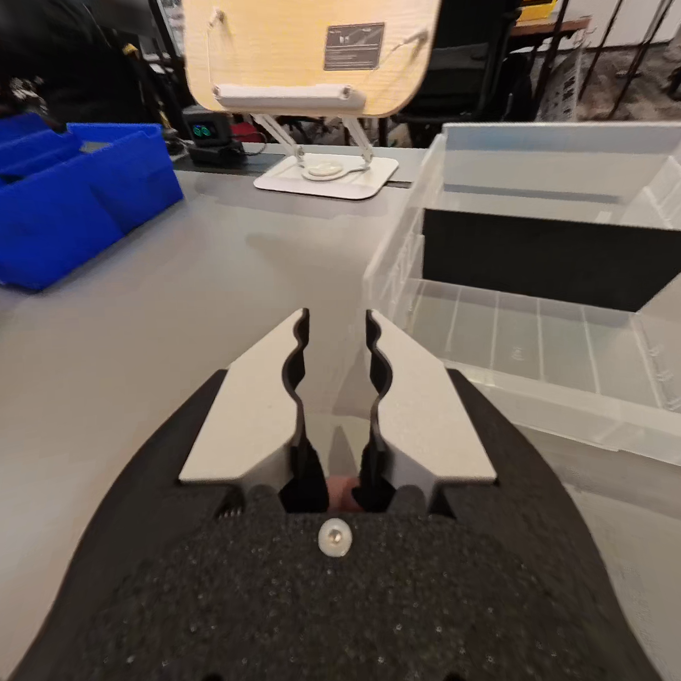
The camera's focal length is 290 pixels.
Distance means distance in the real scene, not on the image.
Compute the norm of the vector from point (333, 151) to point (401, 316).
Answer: 50.6 cm.
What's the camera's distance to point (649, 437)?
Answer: 14.1 cm.
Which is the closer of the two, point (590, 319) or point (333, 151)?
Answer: Point (590, 319).
